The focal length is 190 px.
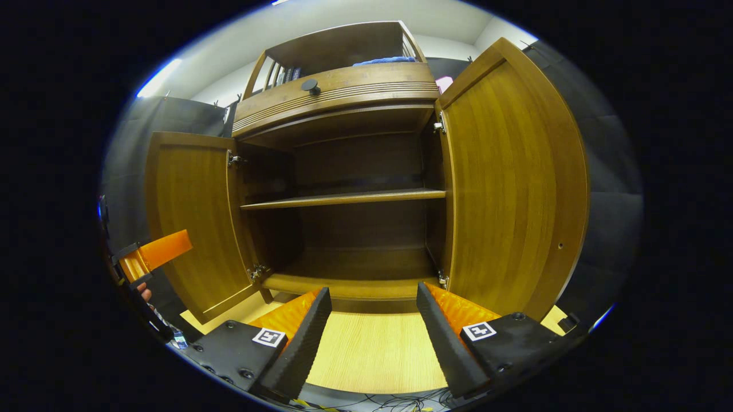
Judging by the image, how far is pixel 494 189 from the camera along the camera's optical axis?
0.194 metres

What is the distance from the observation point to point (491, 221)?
20.8 centimetres

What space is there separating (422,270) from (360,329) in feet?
0.908

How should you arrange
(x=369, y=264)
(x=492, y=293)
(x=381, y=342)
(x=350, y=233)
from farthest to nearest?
(x=350, y=233) → (x=369, y=264) → (x=381, y=342) → (x=492, y=293)

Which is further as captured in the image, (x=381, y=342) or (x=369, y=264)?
(x=369, y=264)

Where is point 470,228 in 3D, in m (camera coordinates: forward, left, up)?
(0.274, -0.174, -0.033)

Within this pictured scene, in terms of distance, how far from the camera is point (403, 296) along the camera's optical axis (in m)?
0.413

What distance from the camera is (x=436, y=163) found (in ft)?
1.411

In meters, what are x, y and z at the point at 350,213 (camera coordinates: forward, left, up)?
(0.753, 0.072, -0.012)

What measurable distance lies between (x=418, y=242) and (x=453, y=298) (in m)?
0.644

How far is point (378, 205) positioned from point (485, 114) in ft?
1.909

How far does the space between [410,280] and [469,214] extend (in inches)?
12.02

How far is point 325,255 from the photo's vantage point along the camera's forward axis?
73.4 centimetres

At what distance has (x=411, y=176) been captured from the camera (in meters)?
0.679

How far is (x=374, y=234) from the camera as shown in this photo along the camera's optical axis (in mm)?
751

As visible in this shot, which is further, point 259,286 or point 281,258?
point 281,258

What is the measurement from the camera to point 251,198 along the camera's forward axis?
0.495 m

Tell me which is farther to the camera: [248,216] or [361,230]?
[361,230]

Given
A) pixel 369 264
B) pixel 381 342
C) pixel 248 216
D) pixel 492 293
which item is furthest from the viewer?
pixel 369 264

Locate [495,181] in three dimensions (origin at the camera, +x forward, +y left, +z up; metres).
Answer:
(0.190, -0.162, 0.042)

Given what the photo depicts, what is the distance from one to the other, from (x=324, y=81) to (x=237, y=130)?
0.296m

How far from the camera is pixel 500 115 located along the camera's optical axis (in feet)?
0.460

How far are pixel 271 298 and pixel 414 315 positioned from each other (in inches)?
19.67
